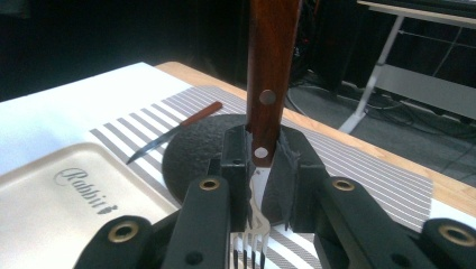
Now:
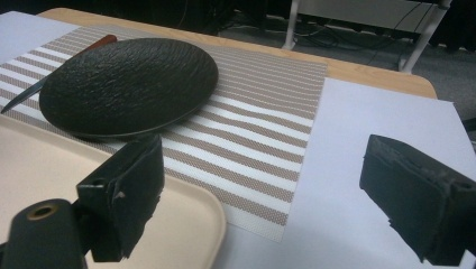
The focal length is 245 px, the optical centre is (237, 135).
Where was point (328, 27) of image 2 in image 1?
[404, 104]
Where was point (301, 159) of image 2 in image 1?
out of view
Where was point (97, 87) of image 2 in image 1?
[206, 158]
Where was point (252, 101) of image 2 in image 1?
hidden
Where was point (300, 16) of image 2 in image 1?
[376, 89]
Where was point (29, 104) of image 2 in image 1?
[148, 160]
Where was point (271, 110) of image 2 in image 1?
hidden
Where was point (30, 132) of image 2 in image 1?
[149, 194]
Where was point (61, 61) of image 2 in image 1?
[176, 120]
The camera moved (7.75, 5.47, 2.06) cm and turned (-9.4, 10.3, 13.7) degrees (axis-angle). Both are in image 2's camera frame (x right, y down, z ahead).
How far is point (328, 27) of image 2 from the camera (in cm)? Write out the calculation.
Match in image 1: (404, 104)
Lens distortion: small
Corrected for the turn = (404, 104) rotated by (9.4, -10.3, -13.7) degrees = (336, 35)
Parallax in x = 336 - 328 = 8 px, too small to triangulate
Estimated depth ≈ 188.2 cm
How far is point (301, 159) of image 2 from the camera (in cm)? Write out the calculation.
Match in image 1: out of view, so can't triangulate
Estimated depth ≈ 24.6 cm
